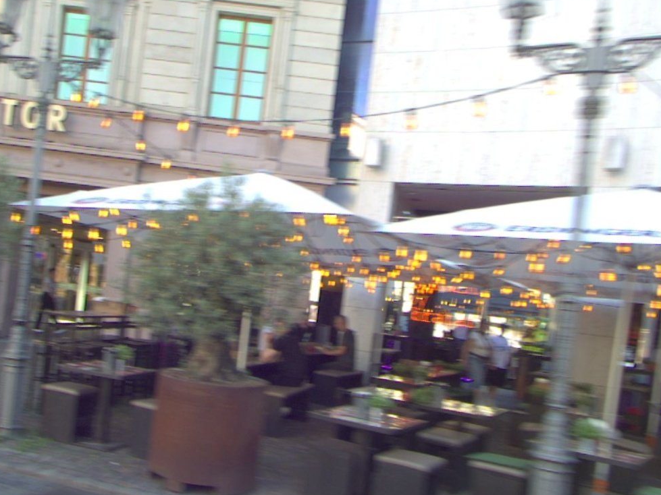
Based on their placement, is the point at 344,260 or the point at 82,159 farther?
the point at 82,159

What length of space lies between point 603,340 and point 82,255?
49.5 ft

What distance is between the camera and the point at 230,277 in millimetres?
4900

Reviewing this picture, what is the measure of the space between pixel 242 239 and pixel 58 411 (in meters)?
2.95

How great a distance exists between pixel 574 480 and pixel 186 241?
134 inches

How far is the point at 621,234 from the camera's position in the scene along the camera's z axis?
5227mm

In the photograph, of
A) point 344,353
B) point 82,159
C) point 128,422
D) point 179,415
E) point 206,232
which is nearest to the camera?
point 206,232

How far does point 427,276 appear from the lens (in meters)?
12.7

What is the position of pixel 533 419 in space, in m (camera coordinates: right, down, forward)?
(2.72, 2.25, 9.10)

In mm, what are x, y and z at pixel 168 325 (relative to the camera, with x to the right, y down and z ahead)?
(-1228, 566, 4914)

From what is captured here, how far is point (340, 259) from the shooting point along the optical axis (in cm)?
934

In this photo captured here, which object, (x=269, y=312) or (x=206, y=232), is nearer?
(x=206, y=232)

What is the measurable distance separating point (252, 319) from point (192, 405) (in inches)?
32.3

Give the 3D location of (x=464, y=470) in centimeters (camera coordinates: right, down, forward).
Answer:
(129, 207, 641)

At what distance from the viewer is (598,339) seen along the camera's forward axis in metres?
12.4

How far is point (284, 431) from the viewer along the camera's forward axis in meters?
8.09

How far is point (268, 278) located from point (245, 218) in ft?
1.55

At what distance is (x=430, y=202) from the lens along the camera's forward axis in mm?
16145

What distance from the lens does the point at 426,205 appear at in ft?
54.1

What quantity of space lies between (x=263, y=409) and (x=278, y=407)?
220 cm

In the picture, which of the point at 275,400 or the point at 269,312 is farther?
the point at 275,400

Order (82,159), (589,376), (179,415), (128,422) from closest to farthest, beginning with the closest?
(179,415) < (128,422) < (589,376) < (82,159)

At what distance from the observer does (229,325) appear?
498 cm
